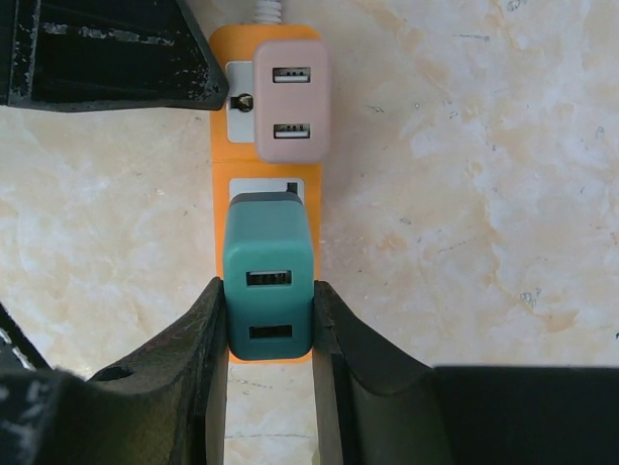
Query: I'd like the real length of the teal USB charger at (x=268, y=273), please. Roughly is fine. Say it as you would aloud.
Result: Five centimetres.
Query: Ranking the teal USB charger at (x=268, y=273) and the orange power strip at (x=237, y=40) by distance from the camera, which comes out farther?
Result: The orange power strip.
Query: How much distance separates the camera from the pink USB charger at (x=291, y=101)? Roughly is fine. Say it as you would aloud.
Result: Fourteen centimetres.
